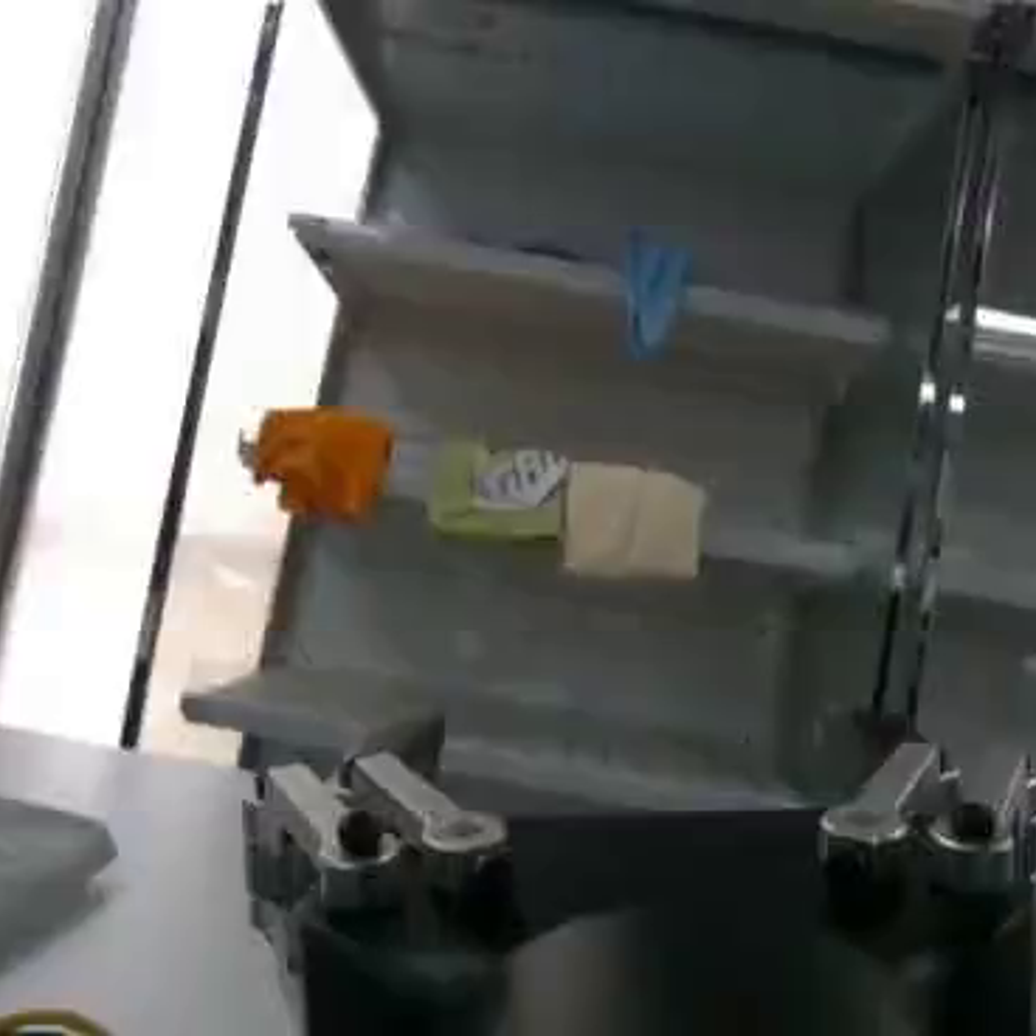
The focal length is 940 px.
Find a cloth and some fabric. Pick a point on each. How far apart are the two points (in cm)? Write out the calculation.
Cloth: at (632, 505), depth: about 130.9 cm
Fabric: at (325, 449), depth: about 129.4 cm
Gap across the image: about 43.3 cm
Depth gap = 130.9 - 129.4 = 1.5 cm
Distance = sqrt(gap across the image^2 + depth gap^2) = sqrt(43.3^2 + 1.5^2) = 43.3 cm
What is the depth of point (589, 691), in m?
1.664
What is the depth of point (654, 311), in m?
1.329
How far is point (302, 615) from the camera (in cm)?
167.7
